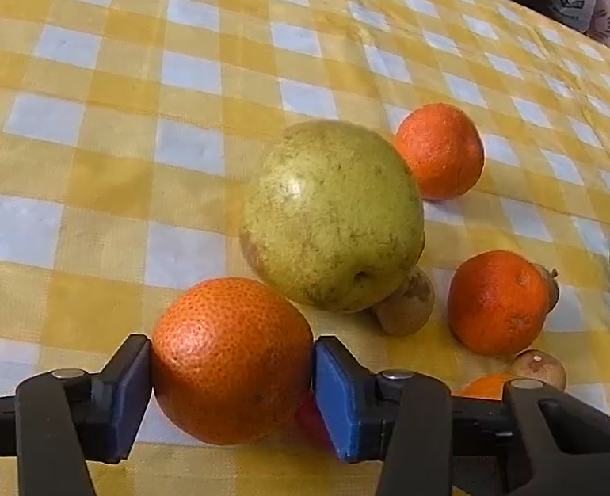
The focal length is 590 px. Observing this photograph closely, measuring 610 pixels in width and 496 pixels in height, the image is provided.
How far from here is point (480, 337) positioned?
22.9cm

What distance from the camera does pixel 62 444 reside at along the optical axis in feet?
0.255

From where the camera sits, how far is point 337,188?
0.609 ft

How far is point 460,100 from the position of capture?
14.77 inches

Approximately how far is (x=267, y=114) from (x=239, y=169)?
0.046m

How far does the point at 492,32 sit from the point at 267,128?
303 mm

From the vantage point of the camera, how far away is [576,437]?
8.8 centimetres

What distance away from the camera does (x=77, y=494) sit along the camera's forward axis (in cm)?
6.6

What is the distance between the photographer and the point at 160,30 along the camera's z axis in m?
0.293

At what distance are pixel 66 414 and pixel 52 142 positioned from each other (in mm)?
163

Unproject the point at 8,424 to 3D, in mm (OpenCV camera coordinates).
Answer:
(-51, 32, 91)

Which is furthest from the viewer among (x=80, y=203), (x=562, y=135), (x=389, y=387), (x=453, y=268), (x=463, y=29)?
(x=463, y=29)

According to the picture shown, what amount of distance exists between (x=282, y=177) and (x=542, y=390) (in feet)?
0.375

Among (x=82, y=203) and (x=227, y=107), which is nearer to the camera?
(x=82, y=203)

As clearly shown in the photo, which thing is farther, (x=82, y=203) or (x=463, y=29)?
(x=463, y=29)

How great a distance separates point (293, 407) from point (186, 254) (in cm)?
8.8

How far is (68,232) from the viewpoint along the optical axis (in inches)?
7.86

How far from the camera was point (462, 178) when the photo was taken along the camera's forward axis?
0.276 metres

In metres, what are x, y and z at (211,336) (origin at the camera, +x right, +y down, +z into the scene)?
(-0.022, 0.021, 0.137)

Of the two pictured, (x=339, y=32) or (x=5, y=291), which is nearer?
(x=5, y=291)

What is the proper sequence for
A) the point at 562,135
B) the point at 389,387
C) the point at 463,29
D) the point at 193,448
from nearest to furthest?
the point at 389,387 < the point at 193,448 < the point at 562,135 < the point at 463,29

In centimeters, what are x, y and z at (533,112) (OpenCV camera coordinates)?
(17.3, -9.8, 41.1)

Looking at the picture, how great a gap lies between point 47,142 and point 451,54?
1.006ft
